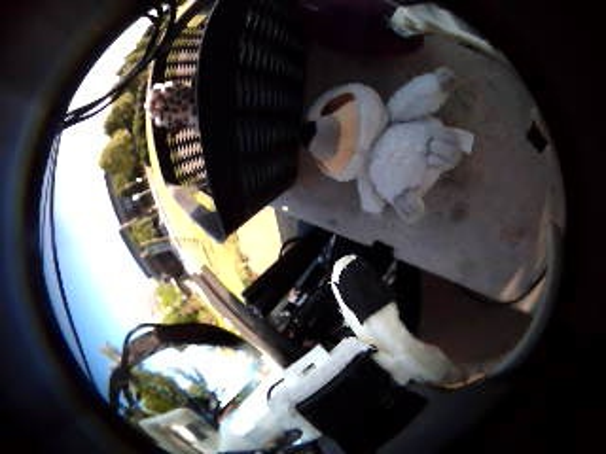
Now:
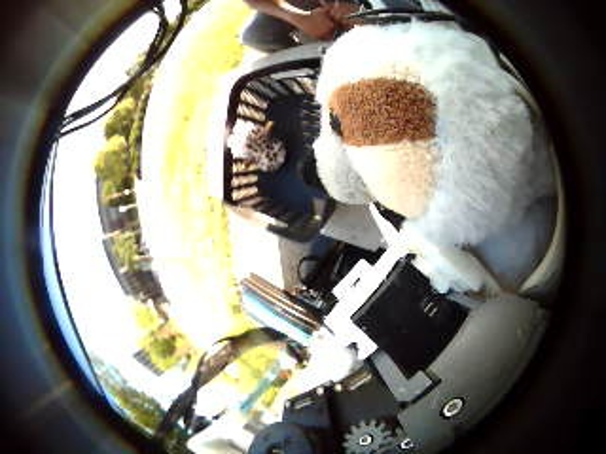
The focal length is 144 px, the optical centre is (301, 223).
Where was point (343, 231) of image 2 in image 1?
[316, 213]
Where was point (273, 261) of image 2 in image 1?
[275, 238]
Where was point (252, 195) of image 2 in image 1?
[203, 169]
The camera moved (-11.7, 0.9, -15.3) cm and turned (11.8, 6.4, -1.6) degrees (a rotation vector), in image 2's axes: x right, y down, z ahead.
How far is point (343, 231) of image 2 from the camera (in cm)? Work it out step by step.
Same point in image 1: (316, 213)
Lens distortion: small
Without the rotation = (316, 213) rotated by (-11.8, -6.4, 1.6) degrees = (300, 243)
Disparity in x = 300 - 343 = -43 px
Pixels from centre = 300 - 301 = -1 px
Depth = (focal length × move right - pixels from centre × move ahead) / disparity = (144 × (-11.7) - (-1) × (-15.3)) / (-43) = (-1684.8 - 15.3) / (-43) = -1700.1 / (-43) = 39.5 cm
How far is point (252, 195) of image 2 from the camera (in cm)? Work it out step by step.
Same point in image 1: (203, 169)
Lens distortion: too large to triangulate
Estimated depth ≈ 44.5 cm
